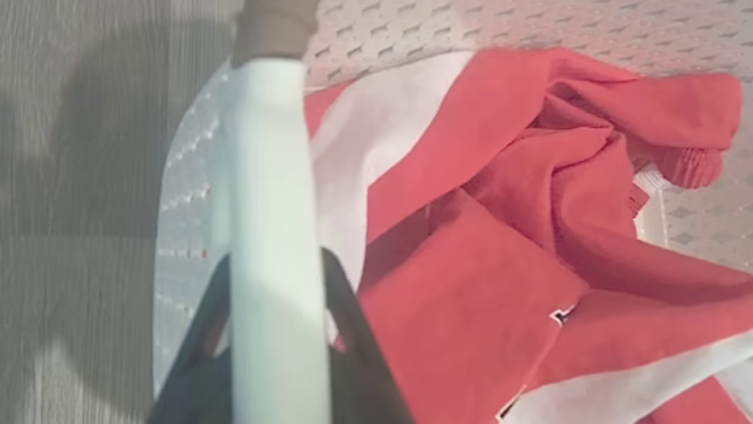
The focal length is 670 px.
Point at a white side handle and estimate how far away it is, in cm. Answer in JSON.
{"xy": [262, 149], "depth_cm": 8.2}
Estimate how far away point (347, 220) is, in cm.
18.8
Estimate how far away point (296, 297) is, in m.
0.07
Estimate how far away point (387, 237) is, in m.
0.20
